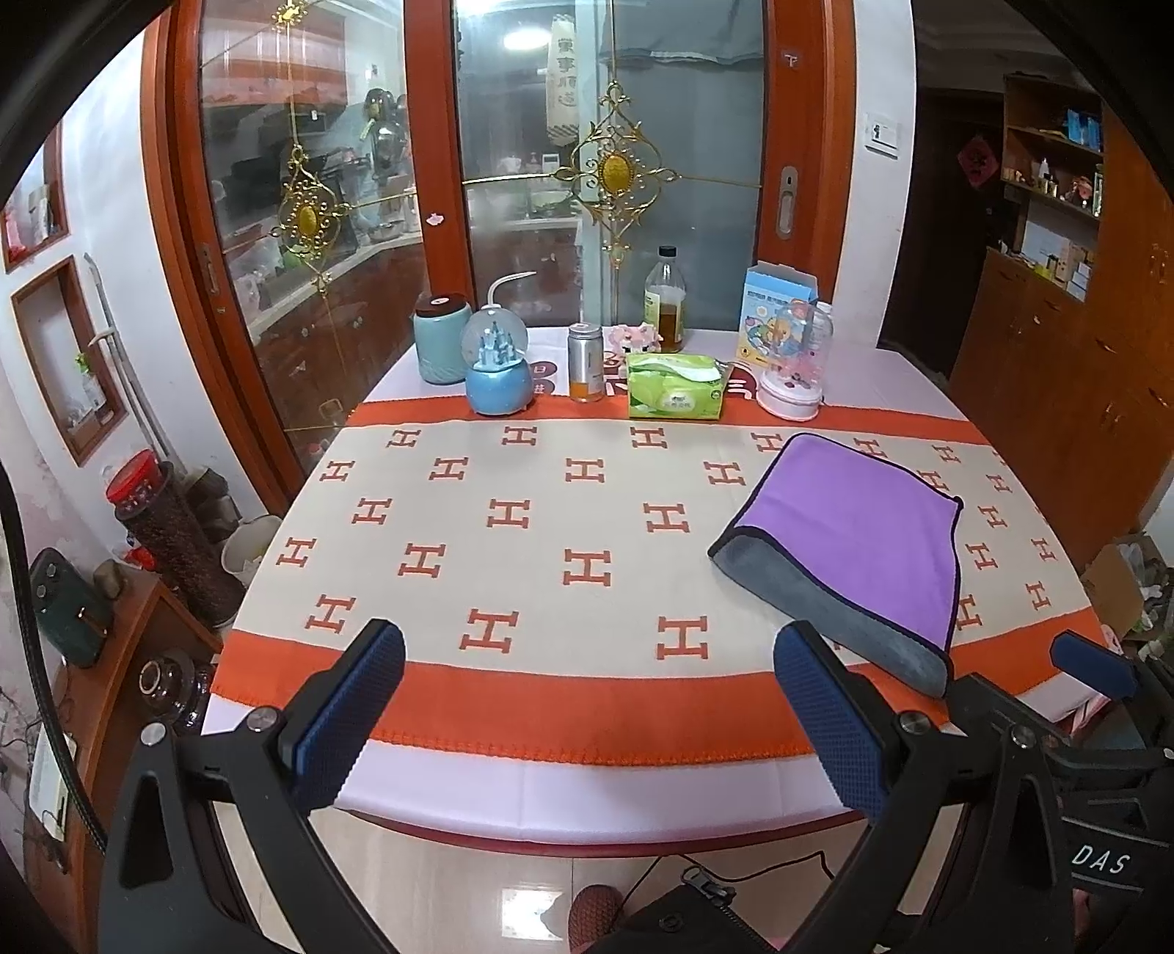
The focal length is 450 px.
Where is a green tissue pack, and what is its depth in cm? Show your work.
Location: (676, 386)
Opposite edges: (627, 384), (724, 388)
Size in the image = √((724 − 627)² + (388 − 384)²) = 97 px
Real size ≈ 13.7 cm
Depth = focal length × real size ÷ size in the image = 450 × 13.7 ÷ 97 = 63.6 cm
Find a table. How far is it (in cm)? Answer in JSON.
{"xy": [514, 771], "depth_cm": 30.5}
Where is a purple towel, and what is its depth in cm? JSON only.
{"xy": [859, 522], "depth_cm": 47.7}
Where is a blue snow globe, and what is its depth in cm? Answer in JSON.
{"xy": [500, 368], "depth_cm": 62.0}
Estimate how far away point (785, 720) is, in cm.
32.3
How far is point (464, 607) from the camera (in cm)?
41.9
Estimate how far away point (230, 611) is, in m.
1.176
